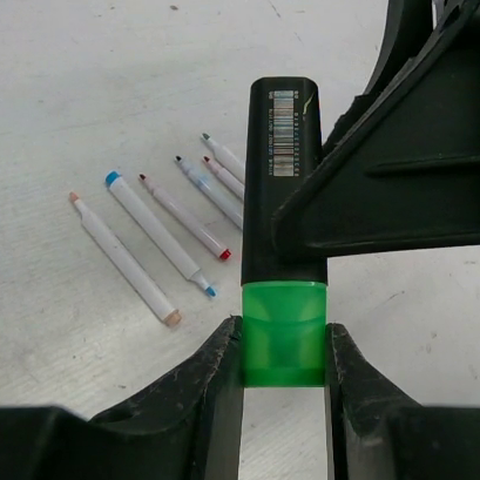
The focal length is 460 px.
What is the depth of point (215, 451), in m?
0.088
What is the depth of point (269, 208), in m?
0.147
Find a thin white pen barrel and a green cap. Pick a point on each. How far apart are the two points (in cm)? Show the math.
Thin white pen barrel: pixel (174, 207), depth ≈ 34.0 cm
Green cap: pixel (283, 311), depth ≈ 13.9 cm
Offset across the image ≈ 11.0 cm
Depth offset = 34.0 − 13.9 = 20.1 cm
Straight-line distance = √(offset across the image² + depth offset²) = √(11.0² + 20.1²) = 22.9 cm
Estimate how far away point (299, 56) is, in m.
0.466
